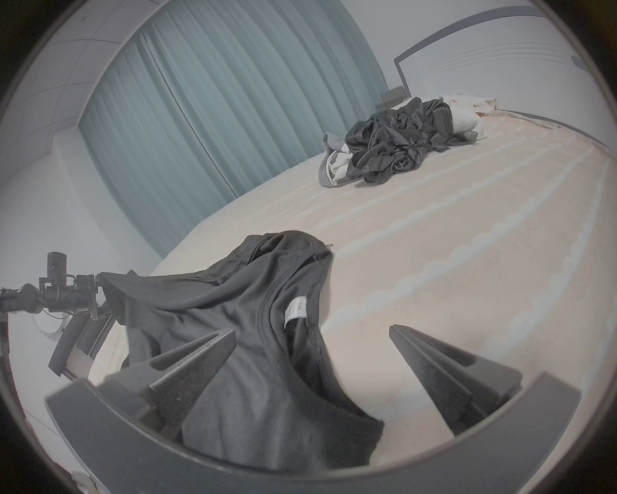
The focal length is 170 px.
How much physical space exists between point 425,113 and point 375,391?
500mm

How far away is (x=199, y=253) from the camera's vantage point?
1.644ft

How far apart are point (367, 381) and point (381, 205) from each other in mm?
218

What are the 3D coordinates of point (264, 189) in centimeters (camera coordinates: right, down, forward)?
(-23.4, -30.8, 85.8)

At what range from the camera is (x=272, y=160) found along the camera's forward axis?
138.9 centimetres

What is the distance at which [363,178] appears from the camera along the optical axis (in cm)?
31.3

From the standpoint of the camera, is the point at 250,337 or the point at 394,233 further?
the point at 394,233

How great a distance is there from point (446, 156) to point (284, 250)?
1.233ft

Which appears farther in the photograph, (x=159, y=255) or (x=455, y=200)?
(x=159, y=255)

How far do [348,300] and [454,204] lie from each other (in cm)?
17.4

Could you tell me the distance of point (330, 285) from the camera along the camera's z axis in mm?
162

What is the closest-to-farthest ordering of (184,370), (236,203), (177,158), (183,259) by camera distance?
(184,370)
(183,259)
(236,203)
(177,158)

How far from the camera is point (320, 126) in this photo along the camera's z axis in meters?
1.232

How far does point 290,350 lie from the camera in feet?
0.410

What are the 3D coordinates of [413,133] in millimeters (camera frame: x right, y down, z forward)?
(230, -247, 281)

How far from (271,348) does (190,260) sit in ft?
1.774

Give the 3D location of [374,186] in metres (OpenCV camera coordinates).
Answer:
(0.124, -0.114, 0.289)

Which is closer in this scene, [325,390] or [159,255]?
[325,390]

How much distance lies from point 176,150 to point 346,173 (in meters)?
1.851

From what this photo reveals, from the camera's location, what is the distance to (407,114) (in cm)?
29.5

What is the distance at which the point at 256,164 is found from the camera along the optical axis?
1405mm

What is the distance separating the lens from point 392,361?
0.087 meters

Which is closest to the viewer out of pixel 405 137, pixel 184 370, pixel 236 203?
pixel 184 370
